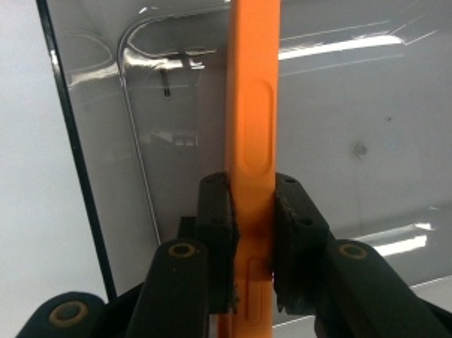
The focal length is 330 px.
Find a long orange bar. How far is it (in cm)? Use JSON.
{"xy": [255, 18], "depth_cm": 8.5}
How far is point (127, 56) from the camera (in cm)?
15.4
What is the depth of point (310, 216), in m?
0.08
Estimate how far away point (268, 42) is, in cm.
8.6
